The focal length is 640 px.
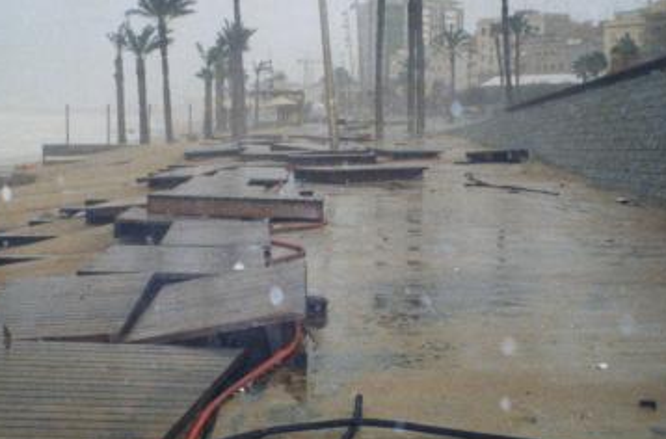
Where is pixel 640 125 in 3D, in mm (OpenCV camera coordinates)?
(7122, -2226, 15279)

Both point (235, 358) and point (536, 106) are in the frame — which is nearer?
point (235, 358)

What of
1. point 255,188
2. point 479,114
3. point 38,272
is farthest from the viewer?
point 479,114

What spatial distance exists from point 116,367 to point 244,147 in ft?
65.0

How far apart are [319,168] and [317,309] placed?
1254cm

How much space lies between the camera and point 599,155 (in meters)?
17.4

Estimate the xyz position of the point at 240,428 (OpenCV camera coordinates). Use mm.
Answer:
(-580, 1283, 3955)

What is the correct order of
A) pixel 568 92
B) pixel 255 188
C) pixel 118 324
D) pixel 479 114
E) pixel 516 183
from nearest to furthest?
pixel 118 324
pixel 255 188
pixel 516 183
pixel 568 92
pixel 479 114

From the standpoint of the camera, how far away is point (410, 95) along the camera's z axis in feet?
154

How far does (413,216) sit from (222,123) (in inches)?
2714

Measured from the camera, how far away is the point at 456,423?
4.13 m

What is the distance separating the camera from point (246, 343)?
17.2 feet

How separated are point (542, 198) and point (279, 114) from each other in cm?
6233

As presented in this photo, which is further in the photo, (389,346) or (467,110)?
(467,110)

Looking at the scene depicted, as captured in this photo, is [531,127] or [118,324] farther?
[531,127]

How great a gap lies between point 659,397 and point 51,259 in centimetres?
792

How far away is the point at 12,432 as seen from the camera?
342 cm

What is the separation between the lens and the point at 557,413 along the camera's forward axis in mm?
4287

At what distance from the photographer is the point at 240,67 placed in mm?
57658

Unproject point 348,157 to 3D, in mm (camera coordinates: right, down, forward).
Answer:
(447, -2017, 20244)

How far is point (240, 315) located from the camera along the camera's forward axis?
503 centimetres

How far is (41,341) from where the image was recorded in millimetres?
4832

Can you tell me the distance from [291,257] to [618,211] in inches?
291
